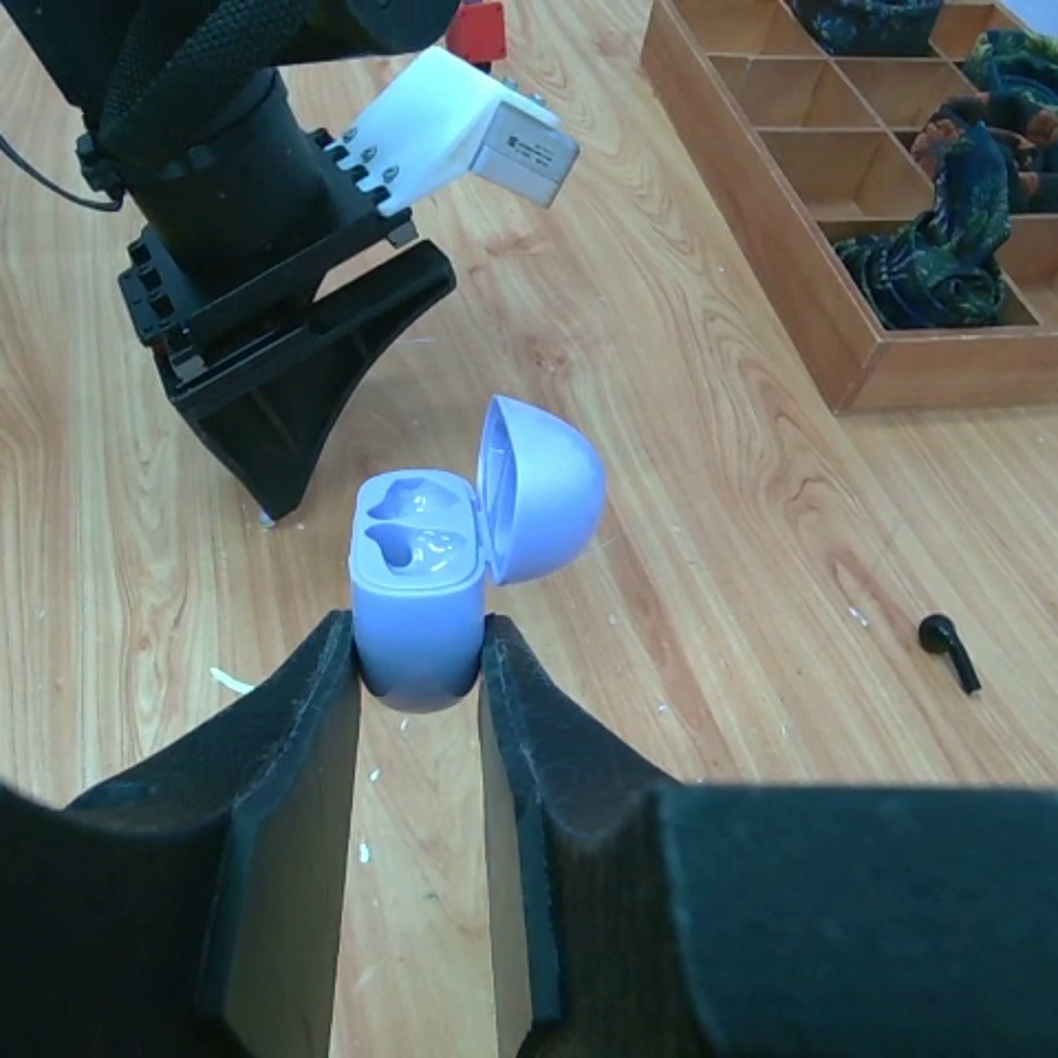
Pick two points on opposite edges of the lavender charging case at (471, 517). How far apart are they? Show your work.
Physical size ≈ 4.7 cm
Edges: (359, 656), (554, 417)
Size in the image = √((554 − 359)² + (656 − 417)²) = 308 px
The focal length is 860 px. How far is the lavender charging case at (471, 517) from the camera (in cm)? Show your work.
Depth = focal length × physical size ÷ size in the image = 860 × 4.7 ÷ 308 = 13.1 cm
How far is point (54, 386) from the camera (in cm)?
38.6
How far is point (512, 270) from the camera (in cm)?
46.3
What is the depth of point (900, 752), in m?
0.315
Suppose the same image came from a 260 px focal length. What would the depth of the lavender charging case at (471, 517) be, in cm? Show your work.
Depth = focal length × physical size ÷ size in the image = 260 × 4.7 ÷ 308 = 4.0 cm
